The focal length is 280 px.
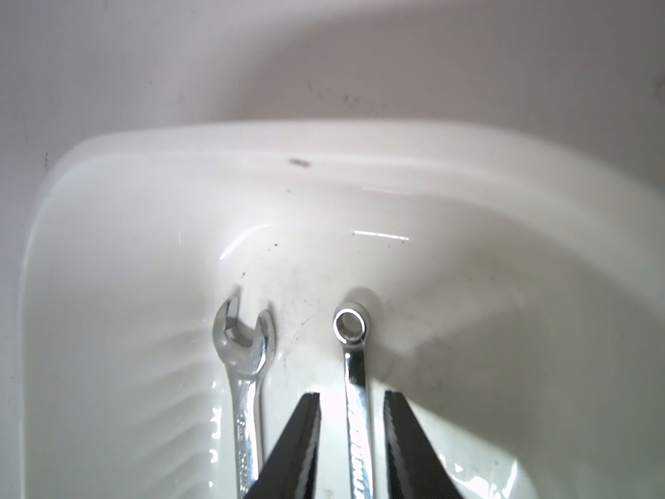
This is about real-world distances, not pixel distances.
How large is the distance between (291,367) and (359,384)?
1.26 inches

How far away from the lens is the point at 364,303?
10.6 cm

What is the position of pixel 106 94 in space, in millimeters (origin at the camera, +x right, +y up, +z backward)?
(-132, 85, -170)

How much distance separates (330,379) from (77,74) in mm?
229

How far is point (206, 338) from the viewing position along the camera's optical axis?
0.464ft

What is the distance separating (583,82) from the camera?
0.242 ft

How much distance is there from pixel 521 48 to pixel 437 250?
6.1 centimetres

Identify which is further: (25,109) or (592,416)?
(25,109)

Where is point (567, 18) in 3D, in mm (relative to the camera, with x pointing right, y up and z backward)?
(66, 61, -75)

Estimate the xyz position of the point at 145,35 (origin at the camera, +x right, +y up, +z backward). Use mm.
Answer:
(-98, 105, -152)

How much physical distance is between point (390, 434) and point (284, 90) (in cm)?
12.4

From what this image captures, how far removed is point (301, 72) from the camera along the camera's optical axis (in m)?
0.112

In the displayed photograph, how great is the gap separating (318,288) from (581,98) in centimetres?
10.0

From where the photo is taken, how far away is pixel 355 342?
0.105 meters

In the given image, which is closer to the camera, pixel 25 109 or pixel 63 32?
pixel 63 32

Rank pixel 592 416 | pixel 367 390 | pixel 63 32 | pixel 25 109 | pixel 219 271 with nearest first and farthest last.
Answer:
pixel 592 416 < pixel 367 390 < pixel 219 271 < pixel 63 32 < pixel 25 109

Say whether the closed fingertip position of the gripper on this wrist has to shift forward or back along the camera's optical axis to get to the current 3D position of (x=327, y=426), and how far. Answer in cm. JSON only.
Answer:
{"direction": "forward", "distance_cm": 2.1}

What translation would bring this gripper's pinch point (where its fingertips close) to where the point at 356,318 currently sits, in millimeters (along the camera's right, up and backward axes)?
(4, 26, -11)

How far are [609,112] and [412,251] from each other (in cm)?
6.4

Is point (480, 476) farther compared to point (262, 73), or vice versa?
point (262, 73)

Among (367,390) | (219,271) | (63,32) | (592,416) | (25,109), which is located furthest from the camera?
(25,109)

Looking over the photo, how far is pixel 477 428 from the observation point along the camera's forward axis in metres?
0.091

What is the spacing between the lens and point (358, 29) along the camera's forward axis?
0.334 ft

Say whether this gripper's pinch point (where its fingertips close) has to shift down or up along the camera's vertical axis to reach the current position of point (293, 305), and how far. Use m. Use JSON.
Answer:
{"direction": "up", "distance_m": 0.028}

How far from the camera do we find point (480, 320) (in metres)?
0.089

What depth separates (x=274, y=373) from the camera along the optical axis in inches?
4.97

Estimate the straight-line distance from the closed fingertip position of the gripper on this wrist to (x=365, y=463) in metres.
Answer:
0.031
